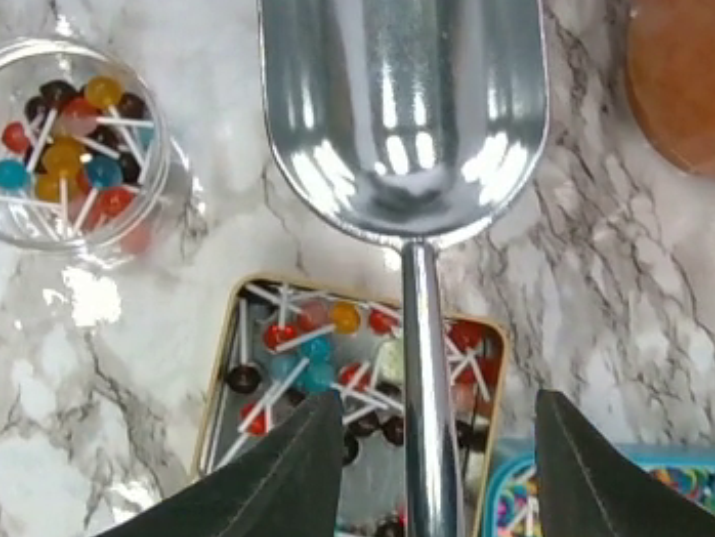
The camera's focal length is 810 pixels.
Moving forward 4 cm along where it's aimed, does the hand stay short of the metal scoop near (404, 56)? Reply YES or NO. YES.
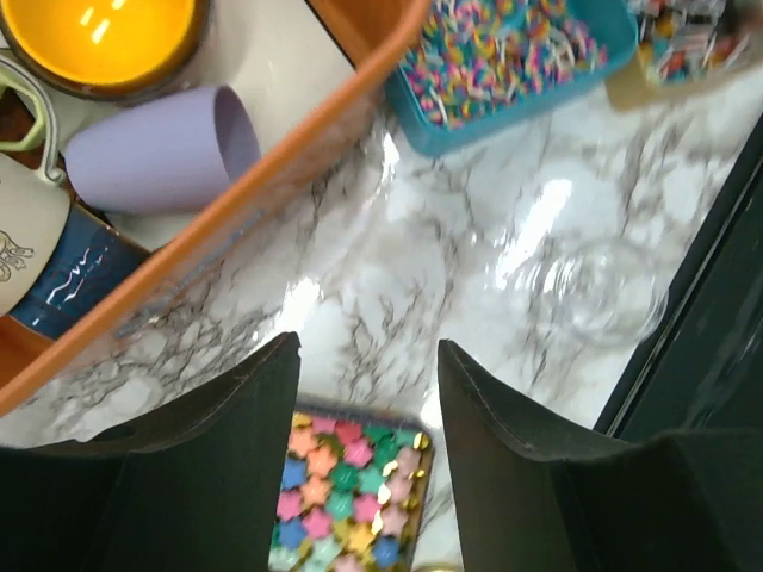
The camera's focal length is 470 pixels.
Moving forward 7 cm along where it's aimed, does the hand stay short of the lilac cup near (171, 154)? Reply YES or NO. YES.
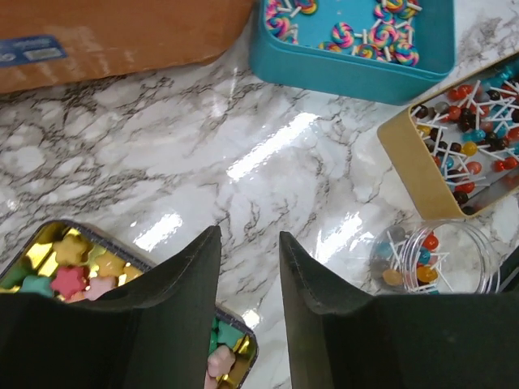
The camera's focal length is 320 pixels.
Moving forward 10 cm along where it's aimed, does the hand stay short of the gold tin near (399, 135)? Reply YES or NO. YES.
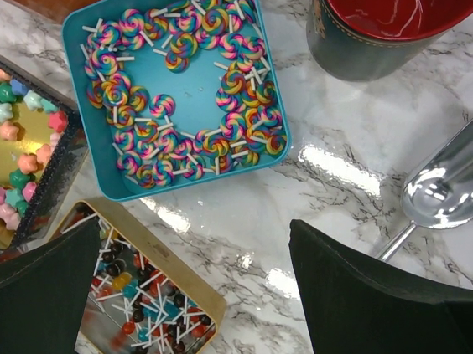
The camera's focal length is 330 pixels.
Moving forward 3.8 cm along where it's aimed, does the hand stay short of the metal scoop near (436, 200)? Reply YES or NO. YES.
